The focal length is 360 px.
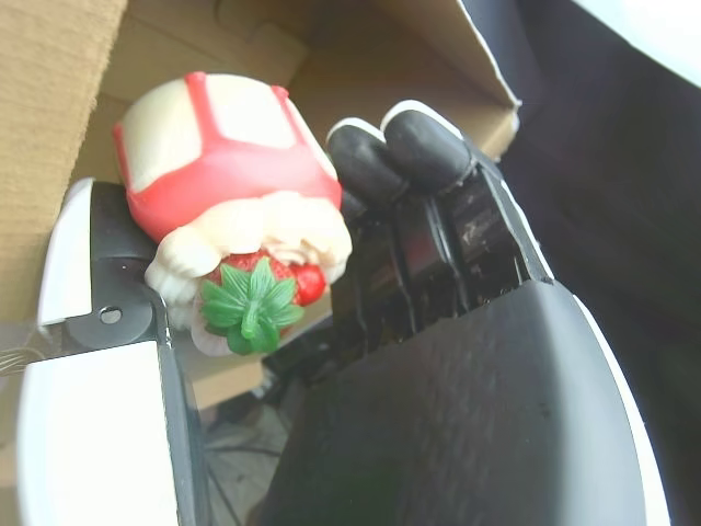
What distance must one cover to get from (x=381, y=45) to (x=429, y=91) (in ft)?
0.187

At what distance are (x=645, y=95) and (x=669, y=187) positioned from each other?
0.276 feet

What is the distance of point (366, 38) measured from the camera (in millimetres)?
256

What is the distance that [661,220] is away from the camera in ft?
1.090

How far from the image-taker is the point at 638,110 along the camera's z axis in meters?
0.318

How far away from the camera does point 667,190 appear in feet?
1.059

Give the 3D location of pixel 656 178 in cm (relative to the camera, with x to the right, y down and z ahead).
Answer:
(25.7, -9.3, 32.6)

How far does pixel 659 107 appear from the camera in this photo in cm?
30.6

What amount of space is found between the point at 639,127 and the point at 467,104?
0.711 feet

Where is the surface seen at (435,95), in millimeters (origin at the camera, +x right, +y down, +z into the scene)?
(38, -115, 225)

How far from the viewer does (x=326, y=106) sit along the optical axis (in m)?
0.276

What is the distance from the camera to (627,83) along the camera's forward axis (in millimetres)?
316

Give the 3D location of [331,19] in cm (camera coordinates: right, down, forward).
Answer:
(-3.3, -19.8, 27.3)

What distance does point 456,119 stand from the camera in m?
0.217

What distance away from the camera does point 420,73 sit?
0.231 metres
